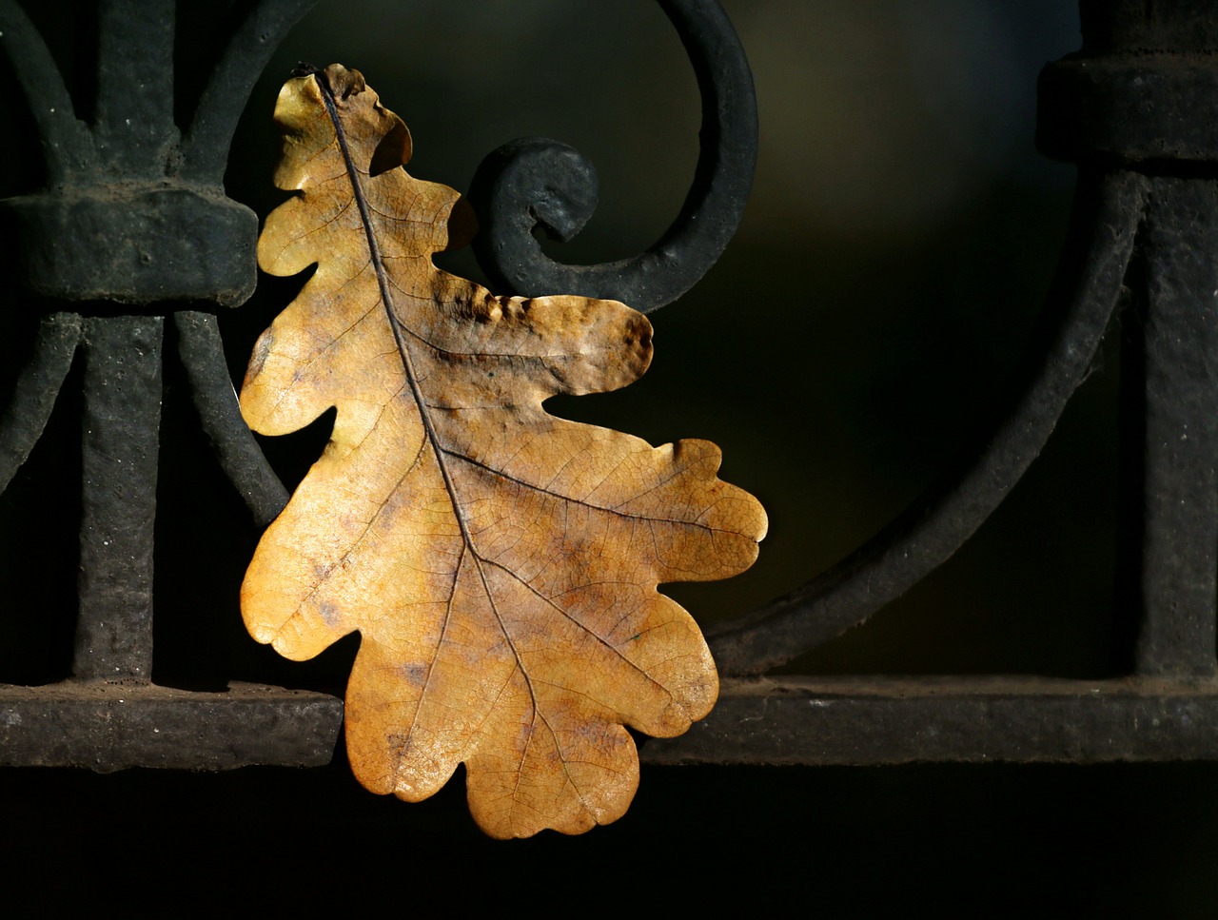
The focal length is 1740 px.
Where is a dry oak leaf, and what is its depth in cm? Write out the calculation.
Position in the image: (473, 498)
Opposite edges: (303, 77), (600, 820)
Size in the image = √((600 - 303)² + (820 - 77)²) = 800 px
Physical size ≈ 11.7 cm
Depth = focal length · physical size / size in the image = 1740 · 11.7 / 800 = 25.4 cm
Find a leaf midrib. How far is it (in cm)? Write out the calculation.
Position in the image: (411, 373)
Opposite edges: (318, 76), (547, 724)
Size in the image = √((547 - 318)² + (724 - 76)²) = 687 px
Physical size ≈ 10.2 cm
Depth = focal length · physical size / size in the image = 1740 · 10.2 / 687 = 25.8 cm
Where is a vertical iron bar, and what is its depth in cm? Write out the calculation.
Position in the image: (120, 496)
Opposite edges: (112, 679), (127, 317)
Size in the image = √((127 - 112)² + (679 - 317)²) = 362 px
Physical size ≈ 5.3 cm
Depth = focal length · physical size / size in the image = 1740 · 5.3 / 362 = 25.5 cm
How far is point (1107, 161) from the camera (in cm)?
26.8
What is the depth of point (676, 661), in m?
0.25
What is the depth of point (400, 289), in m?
0.26
